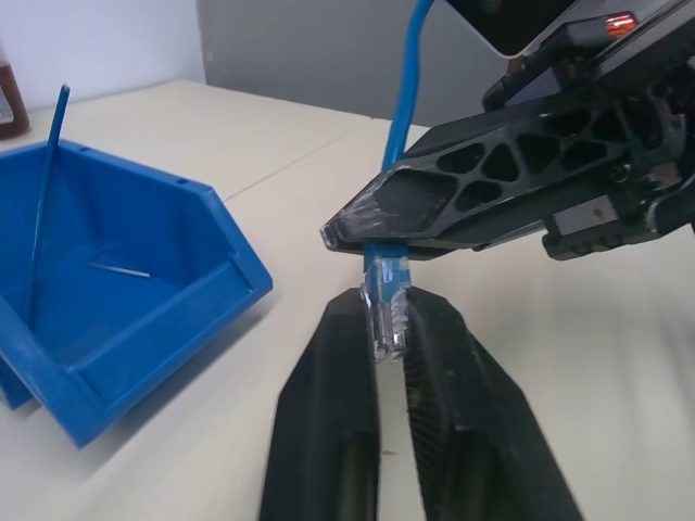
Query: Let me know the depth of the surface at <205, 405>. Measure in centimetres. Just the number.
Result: 20.6
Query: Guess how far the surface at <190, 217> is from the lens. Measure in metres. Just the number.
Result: 0.242
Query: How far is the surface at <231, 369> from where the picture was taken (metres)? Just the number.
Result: 0.226
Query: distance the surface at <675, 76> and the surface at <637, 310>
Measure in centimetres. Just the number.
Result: 23.4
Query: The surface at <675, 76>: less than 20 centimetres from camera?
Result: Yes.
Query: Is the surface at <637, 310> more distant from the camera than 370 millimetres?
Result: No.
